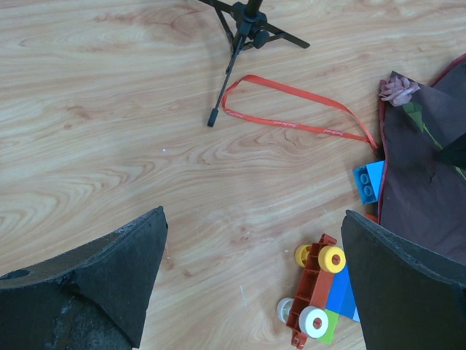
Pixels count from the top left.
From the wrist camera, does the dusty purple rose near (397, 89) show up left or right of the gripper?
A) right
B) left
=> A
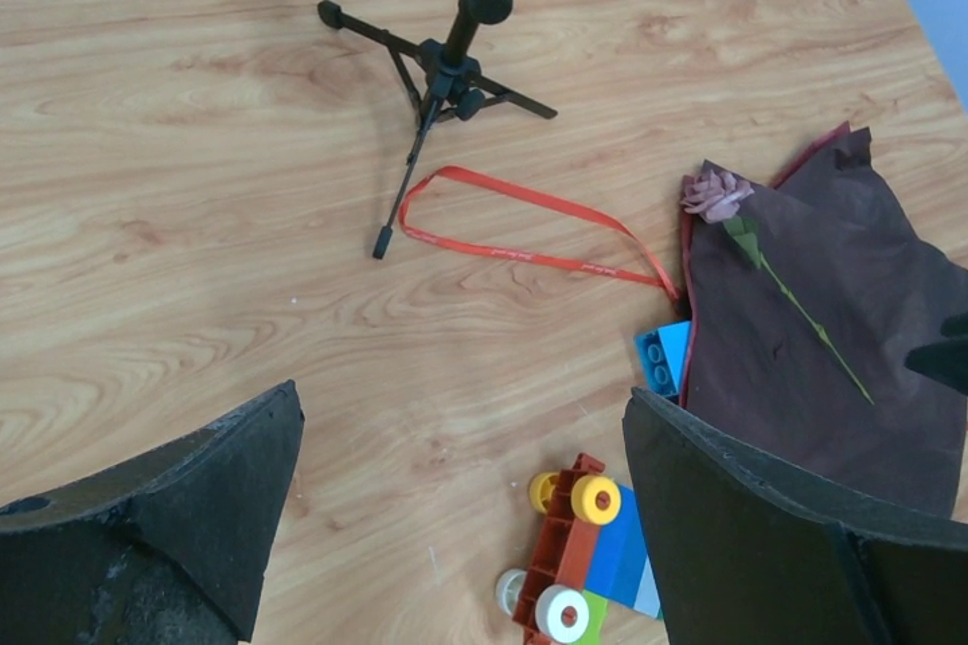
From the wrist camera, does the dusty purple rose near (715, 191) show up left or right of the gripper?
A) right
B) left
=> A
